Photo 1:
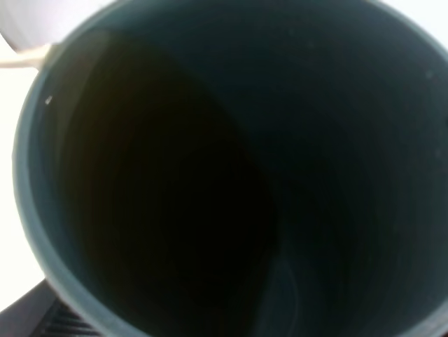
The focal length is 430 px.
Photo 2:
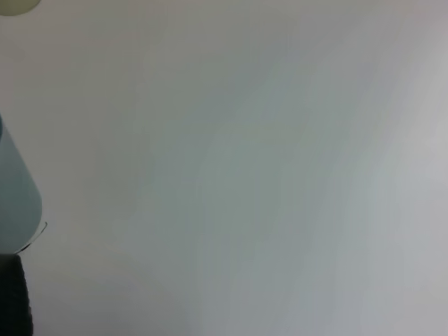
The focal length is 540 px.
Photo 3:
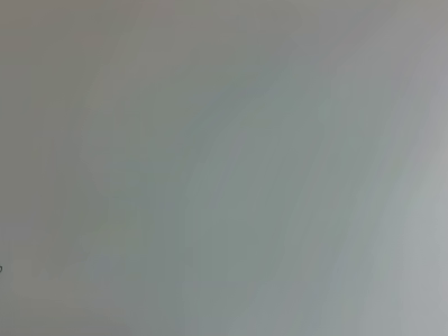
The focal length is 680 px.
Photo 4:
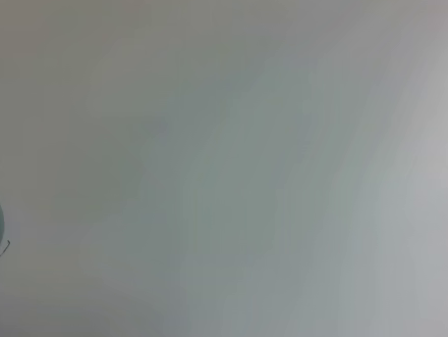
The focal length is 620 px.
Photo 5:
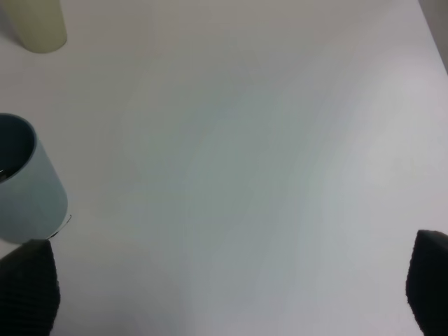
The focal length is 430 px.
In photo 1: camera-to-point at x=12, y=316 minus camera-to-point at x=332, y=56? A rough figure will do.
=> -2 cm
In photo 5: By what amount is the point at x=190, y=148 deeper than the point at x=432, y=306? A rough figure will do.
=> 27 cm
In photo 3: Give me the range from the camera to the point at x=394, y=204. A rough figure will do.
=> 37 cm
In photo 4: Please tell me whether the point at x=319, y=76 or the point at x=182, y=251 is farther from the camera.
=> the point at x=319, y=76
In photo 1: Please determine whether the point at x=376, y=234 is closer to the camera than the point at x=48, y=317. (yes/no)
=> no
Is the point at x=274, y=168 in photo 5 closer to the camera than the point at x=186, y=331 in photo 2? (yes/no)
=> no
